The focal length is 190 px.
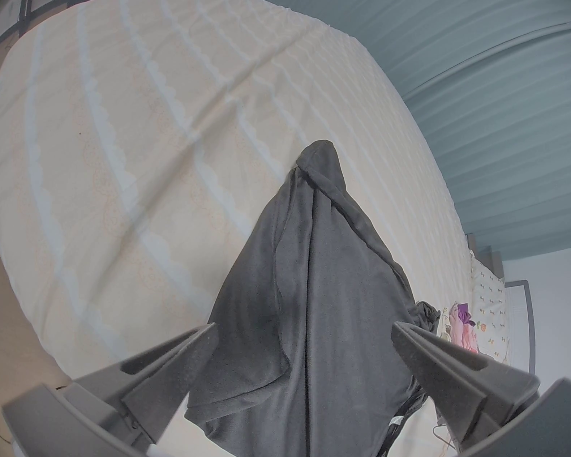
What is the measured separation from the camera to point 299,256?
202 millimetres

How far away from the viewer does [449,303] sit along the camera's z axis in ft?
1.615

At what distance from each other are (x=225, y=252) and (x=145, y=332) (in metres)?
0.095

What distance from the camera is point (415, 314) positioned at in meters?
0.313

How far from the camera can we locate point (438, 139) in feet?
3.325

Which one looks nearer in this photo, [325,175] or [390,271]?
[325,175]

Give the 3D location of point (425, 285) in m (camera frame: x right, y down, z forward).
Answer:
(0.359, 0.144, 0.391)

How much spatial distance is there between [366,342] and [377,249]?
5.62 inches

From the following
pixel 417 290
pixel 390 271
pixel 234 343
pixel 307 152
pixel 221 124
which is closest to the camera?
pixel 234 343

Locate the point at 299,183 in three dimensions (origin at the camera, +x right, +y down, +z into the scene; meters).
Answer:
(0.017, -0.055, 0.226)

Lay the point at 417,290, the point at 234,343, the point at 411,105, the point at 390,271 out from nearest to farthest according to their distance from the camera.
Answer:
the point at 234,343 < the point at 390,271 < the point at 417,290 < the point at 411,105

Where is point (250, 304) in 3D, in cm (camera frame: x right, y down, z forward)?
(-3.1, 6.6, 15.5)

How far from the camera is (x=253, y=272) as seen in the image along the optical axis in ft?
0.541

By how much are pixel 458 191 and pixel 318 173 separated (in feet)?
5.138

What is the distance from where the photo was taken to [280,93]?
0.848 feet

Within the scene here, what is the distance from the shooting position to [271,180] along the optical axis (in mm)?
213

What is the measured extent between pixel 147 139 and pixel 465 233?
6.745 feet

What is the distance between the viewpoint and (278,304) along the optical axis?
16.8 centimetres

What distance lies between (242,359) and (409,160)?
687mm

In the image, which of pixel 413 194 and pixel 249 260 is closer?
pixel 249 260

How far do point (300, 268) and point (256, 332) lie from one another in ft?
0.263

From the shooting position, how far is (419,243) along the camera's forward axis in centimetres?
41.2

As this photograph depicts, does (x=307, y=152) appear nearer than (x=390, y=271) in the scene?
Yes
